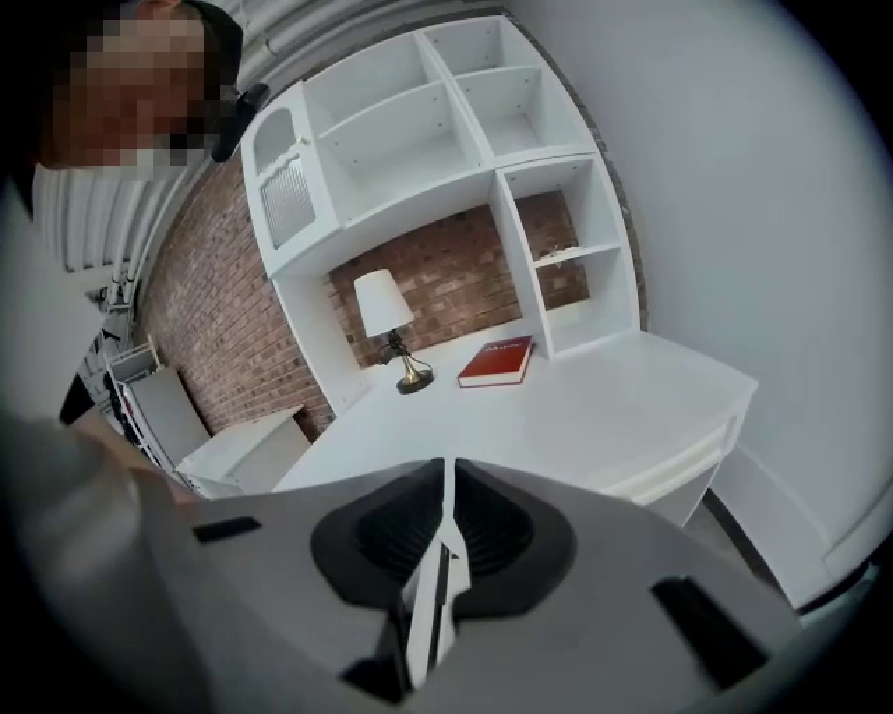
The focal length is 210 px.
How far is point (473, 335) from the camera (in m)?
0.77
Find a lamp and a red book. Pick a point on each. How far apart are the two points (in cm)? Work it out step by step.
Lamp: at (384, 315), depth ≈ 56.8 cm
Red book: at (497, 360), depth ≈ 57.7 cm
Offset across the image ≈ 34.0 cm
Depth offset = 57.7 - 56.8 = 0.9 cm
Total distance = √(offset across the image² + depth offset²) = √(34.0² + 0.9²) = 34.0 cm
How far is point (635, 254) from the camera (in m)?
0.69
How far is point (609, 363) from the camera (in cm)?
42.2
